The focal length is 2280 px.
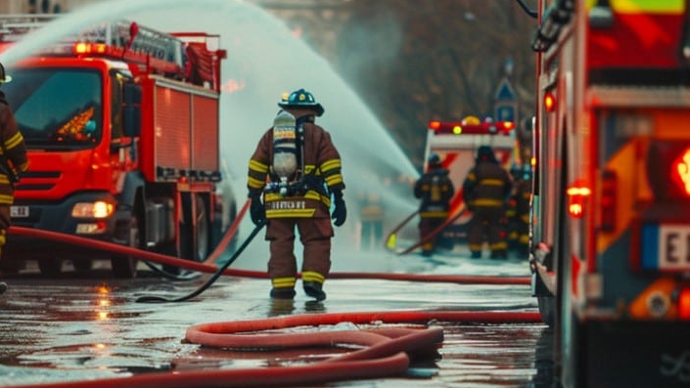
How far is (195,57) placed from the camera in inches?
1041

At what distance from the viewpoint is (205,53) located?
27.0 m

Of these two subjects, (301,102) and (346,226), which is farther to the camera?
(346,226)

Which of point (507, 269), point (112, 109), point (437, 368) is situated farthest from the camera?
point (507, 269)

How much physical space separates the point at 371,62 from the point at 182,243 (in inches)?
2155

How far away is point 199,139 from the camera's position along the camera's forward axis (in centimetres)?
2601

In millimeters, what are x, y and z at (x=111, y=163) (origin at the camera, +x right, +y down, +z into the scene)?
(-2204, -286, 21499)

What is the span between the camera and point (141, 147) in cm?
2296

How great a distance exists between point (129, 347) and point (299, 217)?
5100 mm

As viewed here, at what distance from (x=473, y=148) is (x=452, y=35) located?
1168 inches

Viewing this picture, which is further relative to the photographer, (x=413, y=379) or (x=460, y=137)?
(x=460, y=137)

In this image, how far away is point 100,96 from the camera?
70.3 ft

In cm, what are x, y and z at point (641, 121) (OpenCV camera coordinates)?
(102, -25, 784)

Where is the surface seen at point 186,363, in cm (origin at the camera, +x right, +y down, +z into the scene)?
(-79, 84, 1131)

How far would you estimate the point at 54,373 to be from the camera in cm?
1049

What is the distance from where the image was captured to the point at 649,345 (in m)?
8.39

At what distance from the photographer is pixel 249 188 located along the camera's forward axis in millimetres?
16960

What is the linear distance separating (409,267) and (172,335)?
1349cm

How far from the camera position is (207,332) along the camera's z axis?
41.0ft

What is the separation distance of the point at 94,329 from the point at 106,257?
979 cm

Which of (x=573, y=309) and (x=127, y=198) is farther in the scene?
(x=127, y=198)

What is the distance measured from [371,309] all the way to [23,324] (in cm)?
315

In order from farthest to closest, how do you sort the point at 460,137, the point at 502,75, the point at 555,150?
the point at 502,75 > the point at 460,137 > the point at 555,150
